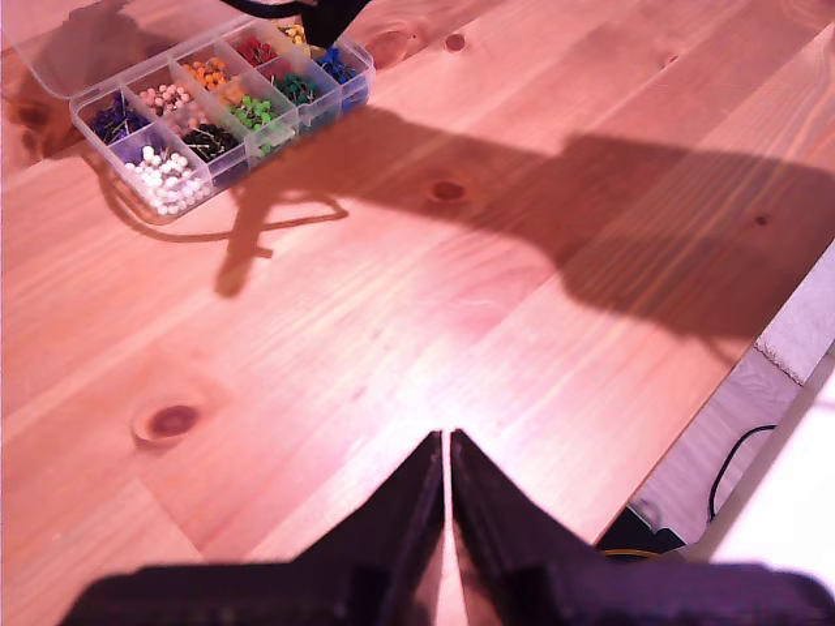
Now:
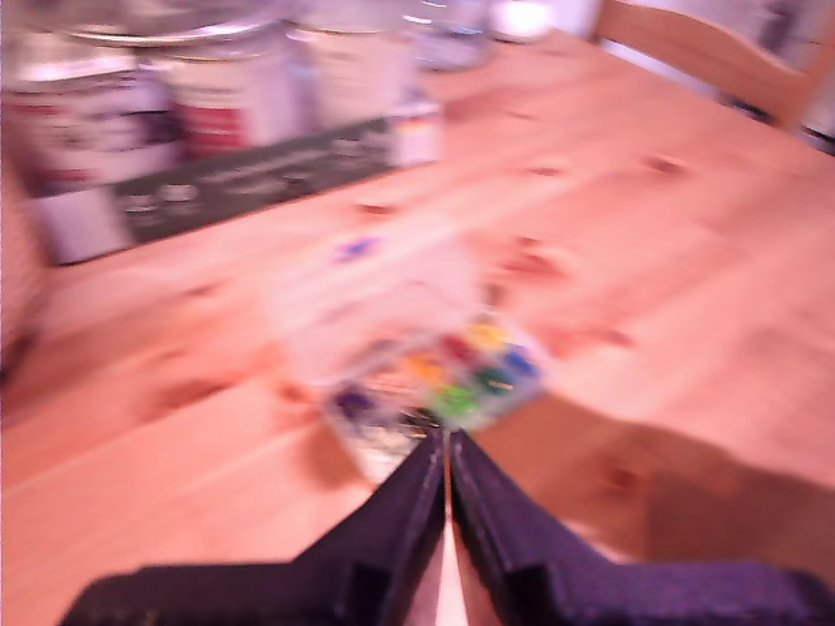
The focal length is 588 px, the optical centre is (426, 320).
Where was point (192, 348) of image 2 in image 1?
out of view
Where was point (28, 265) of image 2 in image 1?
out of view
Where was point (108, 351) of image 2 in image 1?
out of view
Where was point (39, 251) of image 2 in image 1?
out of view
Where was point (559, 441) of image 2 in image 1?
[380, 157]
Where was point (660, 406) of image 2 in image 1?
[492, 114]
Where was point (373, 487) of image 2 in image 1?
[157, 219]
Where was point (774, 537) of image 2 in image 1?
[594, 237]
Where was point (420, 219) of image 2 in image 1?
out of view
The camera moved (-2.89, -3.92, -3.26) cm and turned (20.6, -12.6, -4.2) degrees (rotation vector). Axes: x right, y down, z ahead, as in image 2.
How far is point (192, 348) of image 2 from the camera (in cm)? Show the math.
Same point in image 1: out of view, so can't triangulate
Estimated depth: about 36.5 cm
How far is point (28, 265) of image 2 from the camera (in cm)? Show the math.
Same point in image 1: out of view, so can't triangulate
Estimated depth: about 35.1 cm
